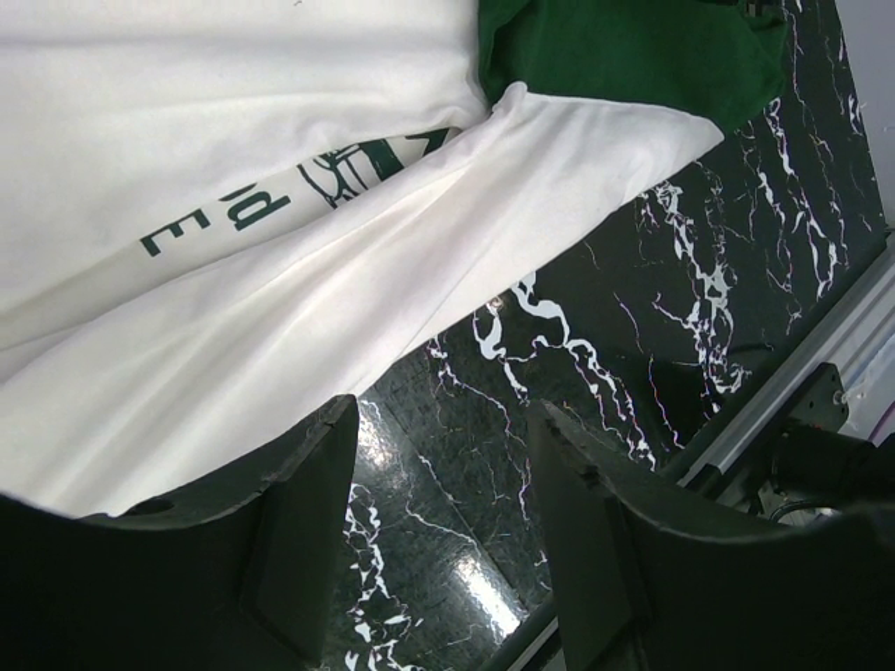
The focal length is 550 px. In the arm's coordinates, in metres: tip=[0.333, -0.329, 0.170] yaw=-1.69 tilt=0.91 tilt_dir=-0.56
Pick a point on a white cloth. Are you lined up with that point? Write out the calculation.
White cloth: at (147, 392)
Going straight down, the gripper lands at: (308, 358)
Gap right in the image ≈ -0.073 m
Gap up in the image ≈ -0.013 m
Image right, in the arm's axes = (cos(yaw), sin(yaw)) = (cos(-1.69), sin(-1.69)) = (-0.119, -0.993)
Image up, in the arm's axes = (-sin(yaw), cos(yaw)) = (0.993, -0.119)
Move = gap right × image right + gap up × image up = -0.073 × (-0.119, -0.993) + (-0.013) × (0.993, -0.119) = (-0.004, 0.074) m
Goal = tip + move = (0.333, -0.329) + (-0.004, 0.074) = (0.329, -0.255) m
Length of the move = √((-0.004)² + 0.074²) = 0.074 m
Lined up (within 0.02 m)? 0.074 ≥ 0.02, so no
